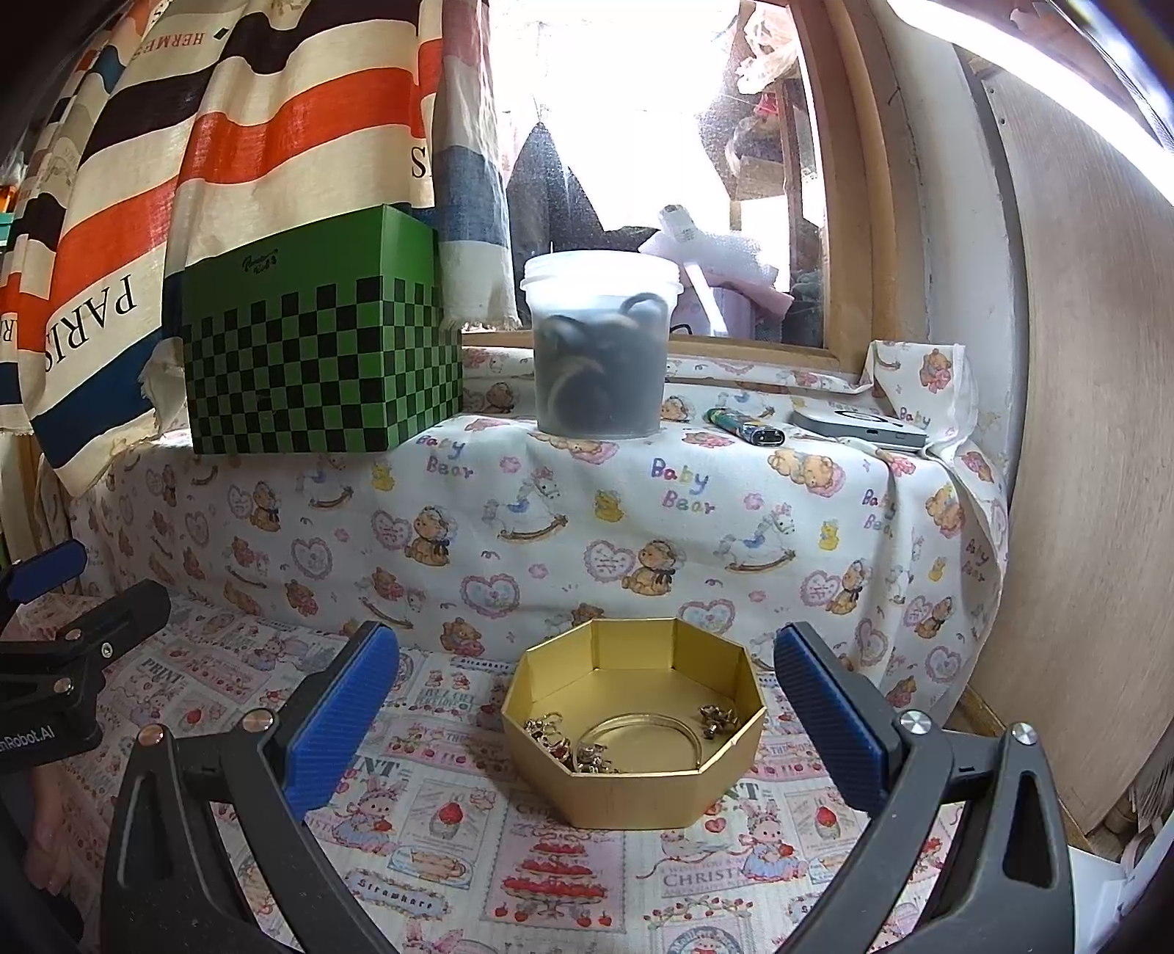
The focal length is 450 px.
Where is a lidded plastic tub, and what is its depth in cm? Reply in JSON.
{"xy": [599, 346], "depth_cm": 23.4}
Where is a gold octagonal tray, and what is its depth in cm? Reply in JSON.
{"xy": [635, 786], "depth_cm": 14.5}
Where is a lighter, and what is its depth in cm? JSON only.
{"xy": [745, 428], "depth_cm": 25.8}
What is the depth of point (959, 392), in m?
0.232
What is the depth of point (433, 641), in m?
0.280
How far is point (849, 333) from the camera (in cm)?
35.1
